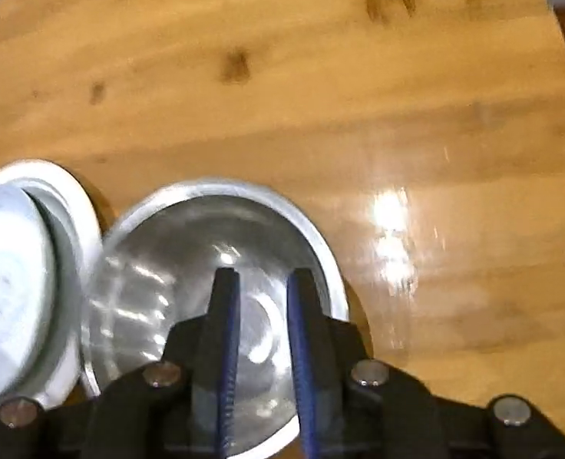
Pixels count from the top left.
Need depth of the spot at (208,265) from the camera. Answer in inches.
Depth: 11.0 in.
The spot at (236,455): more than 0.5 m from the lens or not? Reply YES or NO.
NO.
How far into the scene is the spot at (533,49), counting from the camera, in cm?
26.0 cm.
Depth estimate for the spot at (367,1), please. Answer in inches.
Estimated at 12.4 in.
